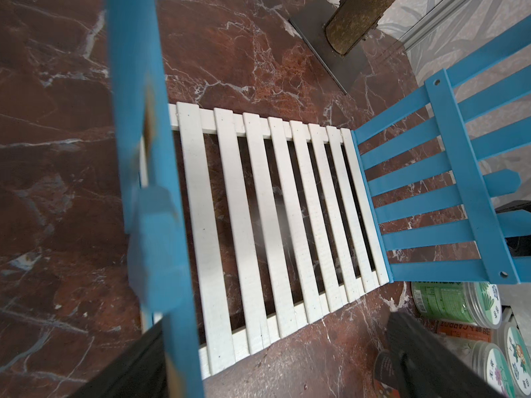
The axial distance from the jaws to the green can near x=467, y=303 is 14.2 cm.
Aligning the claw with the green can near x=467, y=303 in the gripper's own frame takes 24.1 cm to the right and 16.2 cm down.
